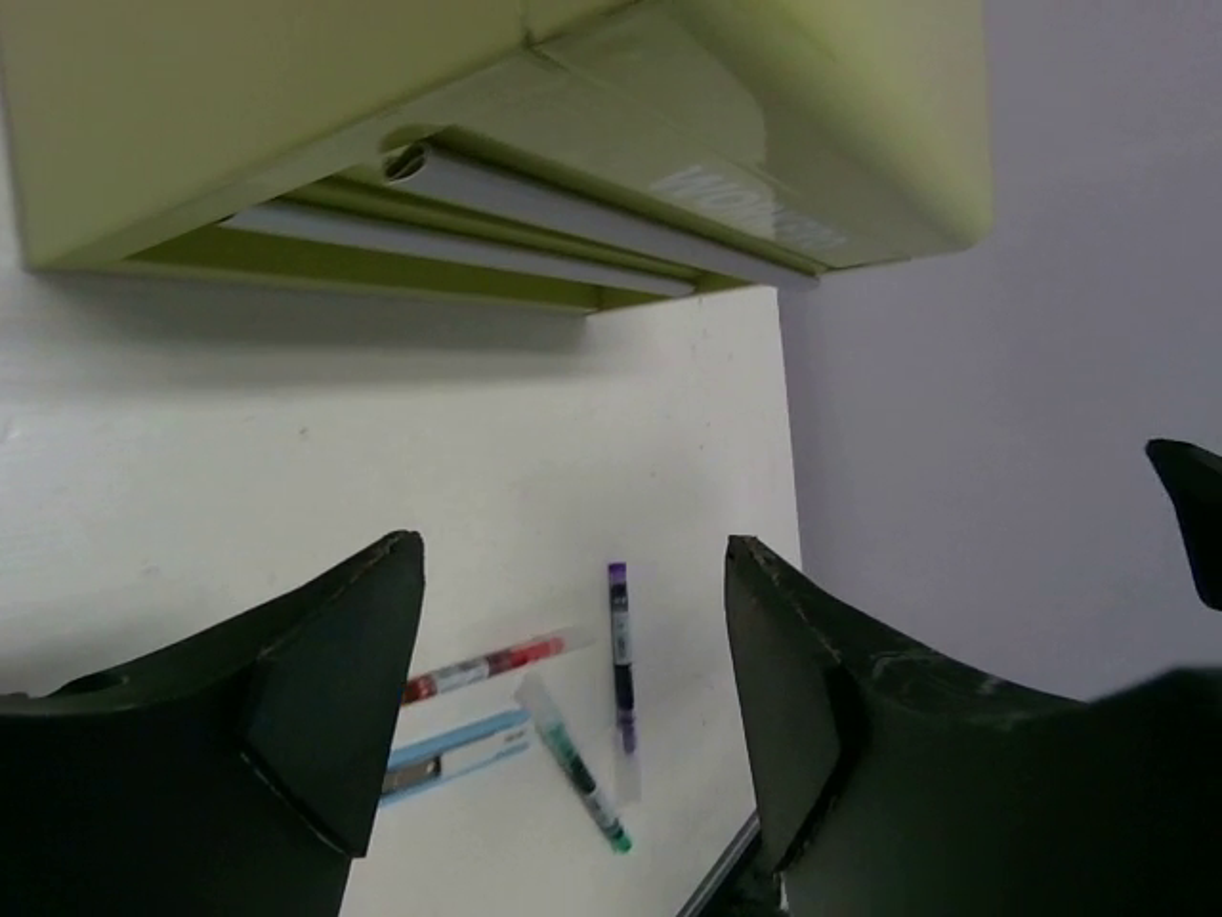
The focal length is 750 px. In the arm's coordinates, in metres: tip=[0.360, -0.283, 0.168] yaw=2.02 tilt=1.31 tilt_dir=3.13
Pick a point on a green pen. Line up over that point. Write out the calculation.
Green pen: at (531, 696)
Going straight down, the gripper lands at: (157, 559)
Offset right in the image ≈ 0.188 m
Offset up in the image ≈ -0.062 m
Image right, in the arm's axes = (cos(yaw), sin(yaw)) = (cos(2.02), sin(2.02)) = (-0.434, 0.901)
Image up, in the arm's axes = (-sin(yaw), cos(yaw)) = (-0.901, -0.434)
Move = offset right · image right + offset up · image up = 0.188 · (-0.434, 0.901) + (-0.062) · (-0.901, -0.434) = (-0.026, 0.196) m
Target = tip + move = (0.360, -0.283) + (-0.026, 0.196) = (0.334, -0.087) m
Length of the move = √((-0.026)² + 0.196²) = 0.198 m
Already lined up (within 0.02 m)? 0.198 ≥ 0.02, so no
